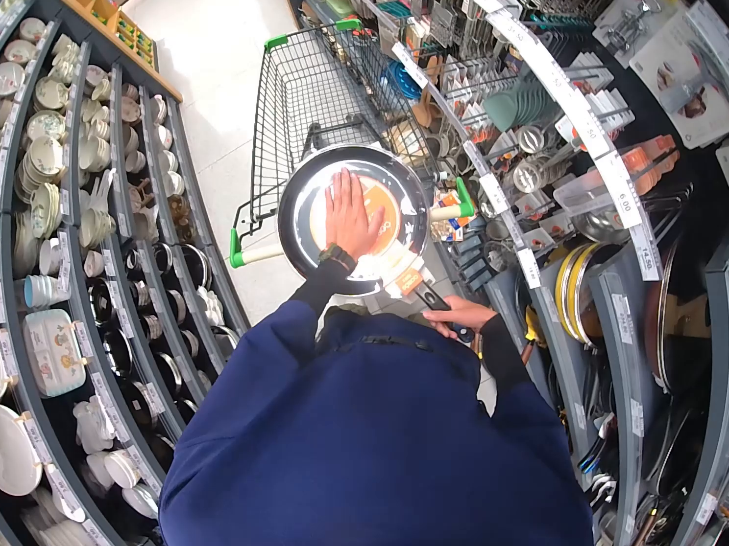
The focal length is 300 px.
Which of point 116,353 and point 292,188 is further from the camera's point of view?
point 116,353

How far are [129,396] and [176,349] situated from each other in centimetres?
28.1

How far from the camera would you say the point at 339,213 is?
571mm

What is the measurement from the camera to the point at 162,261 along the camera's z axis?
3.886ft

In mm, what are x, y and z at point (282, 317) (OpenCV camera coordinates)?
(-124, 67, 443)

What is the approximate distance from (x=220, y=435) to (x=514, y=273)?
3.421 feet

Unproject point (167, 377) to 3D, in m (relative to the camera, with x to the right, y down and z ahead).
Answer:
(-0.697, 0.368, 0.860)

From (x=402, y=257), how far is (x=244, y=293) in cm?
130.0

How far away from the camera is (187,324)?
1.18 meters

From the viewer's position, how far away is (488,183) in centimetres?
70.1

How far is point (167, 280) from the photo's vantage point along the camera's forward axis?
1.18 m

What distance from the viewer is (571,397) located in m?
0.68

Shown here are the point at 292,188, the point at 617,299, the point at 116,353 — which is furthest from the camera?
the point at 116,353

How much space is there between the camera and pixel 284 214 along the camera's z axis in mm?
564

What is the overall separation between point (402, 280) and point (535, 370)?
2.650ft

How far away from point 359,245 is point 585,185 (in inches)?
18.82

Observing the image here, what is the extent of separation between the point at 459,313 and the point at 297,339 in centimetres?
27.7

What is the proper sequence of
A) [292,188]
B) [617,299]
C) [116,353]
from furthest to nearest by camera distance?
[116,353], [292,188], [617,299]

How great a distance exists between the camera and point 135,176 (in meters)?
1.24

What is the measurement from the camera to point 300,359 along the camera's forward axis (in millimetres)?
425

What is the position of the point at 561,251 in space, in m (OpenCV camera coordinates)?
(0.725, -0.083, 0.945)

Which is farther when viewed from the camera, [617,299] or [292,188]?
[292,188]

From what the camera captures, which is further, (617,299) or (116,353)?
(116,353)
